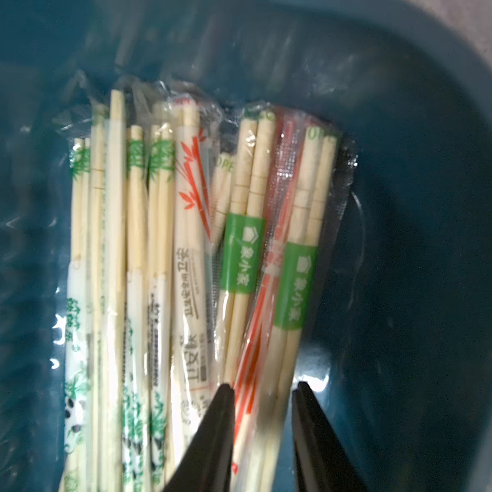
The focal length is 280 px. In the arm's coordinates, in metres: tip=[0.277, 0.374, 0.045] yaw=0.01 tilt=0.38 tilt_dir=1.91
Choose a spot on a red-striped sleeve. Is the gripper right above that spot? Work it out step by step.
Red-striped sleeve: at (274, 255)
Going straight down, the gripper lands at: (268, 399)
Gap right in the picture ≈ 0.000 m
Gap up in the picture ≈ 0.047 m
Picture right, in the arm's axes = (cos(yaw), sin(yaw)) = (cos(0.01), sin(0.01)) = (1.000, 0.010)
Picture up, in the arm's axes = (-sin(yaw), cos(yaw)) = (-0.010, 1.000)
Move = gap right * picture right + gap up * picture up = 0.000 * (1.000, 0.010) + 0.047 * (-0.010, 1.000) = (0.000, 0.047) m
New position = tip + move = (0.277, 0.374) + (0.000, 0.047) = (0.277, 0.421) m
Length of the move = sqrt(0.000^2 + 0.047^2) = 0.047 m
Lined up (within 0.02 m)? 0.047 >= 0.02, so no
